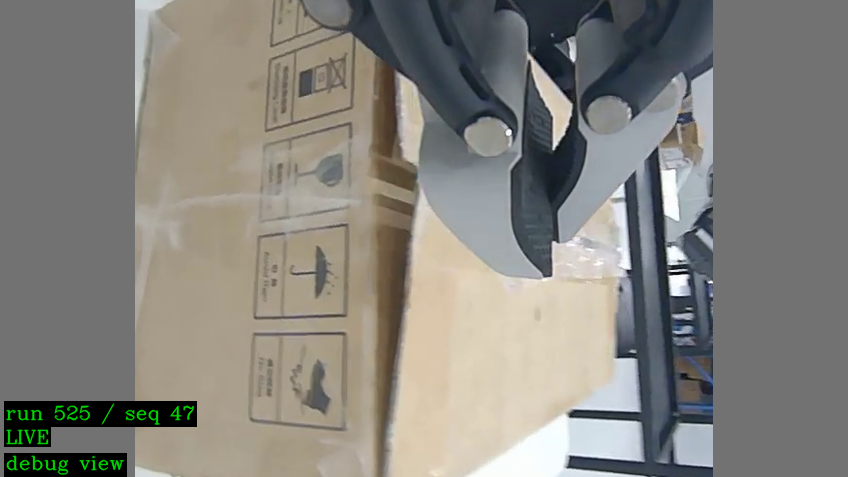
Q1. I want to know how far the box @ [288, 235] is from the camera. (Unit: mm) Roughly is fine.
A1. roughly 197 mm

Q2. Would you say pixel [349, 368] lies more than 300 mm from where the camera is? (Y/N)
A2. N

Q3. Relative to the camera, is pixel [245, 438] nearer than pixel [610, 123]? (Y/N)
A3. N

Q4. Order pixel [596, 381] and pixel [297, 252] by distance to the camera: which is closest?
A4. pixel [297, 252]

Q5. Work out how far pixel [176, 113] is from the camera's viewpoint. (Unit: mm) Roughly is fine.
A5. roughly 258 mm

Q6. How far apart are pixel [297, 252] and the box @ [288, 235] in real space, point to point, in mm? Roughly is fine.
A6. roughly 9 mm

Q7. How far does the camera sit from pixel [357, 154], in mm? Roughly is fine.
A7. roughly 185 mm

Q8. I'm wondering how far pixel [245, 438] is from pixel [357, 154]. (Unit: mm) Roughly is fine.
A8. roughly 117 mm

